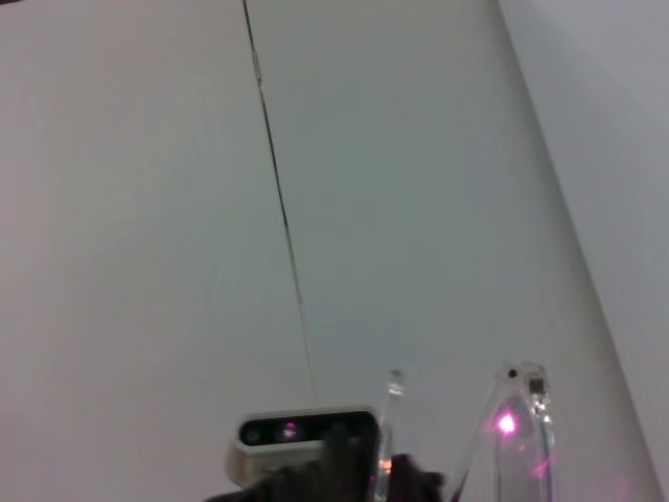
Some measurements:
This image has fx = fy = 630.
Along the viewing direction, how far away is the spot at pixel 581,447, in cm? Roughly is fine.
It's roughly 73 cm from the lens.

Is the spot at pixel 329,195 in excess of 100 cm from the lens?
no

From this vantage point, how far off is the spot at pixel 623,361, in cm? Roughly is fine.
I'd say 75 cm.

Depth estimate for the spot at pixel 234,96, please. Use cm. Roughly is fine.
Roughly 86 cm.

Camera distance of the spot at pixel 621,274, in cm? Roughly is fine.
It's 71 cm away.

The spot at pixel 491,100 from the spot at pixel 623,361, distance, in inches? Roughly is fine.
Best guess: 15 in.

